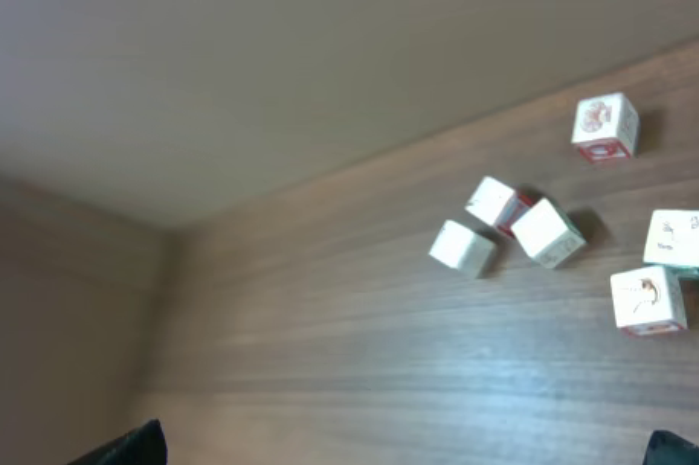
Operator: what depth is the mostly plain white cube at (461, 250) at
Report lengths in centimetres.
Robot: 36.0 cm or so.
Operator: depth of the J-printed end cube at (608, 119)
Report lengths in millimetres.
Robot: The camera is 306 mm from the J-printed end cube at (608, 119).
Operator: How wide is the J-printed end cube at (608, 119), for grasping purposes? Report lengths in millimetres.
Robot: Around 44 mm across.
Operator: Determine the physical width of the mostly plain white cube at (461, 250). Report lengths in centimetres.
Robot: Somewhere near 2.9 cm.
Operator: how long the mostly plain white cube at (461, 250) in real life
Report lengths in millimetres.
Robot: About 43 mm, I think.
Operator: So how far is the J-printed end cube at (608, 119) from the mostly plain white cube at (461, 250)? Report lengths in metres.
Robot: Best guess: 0.128 m.
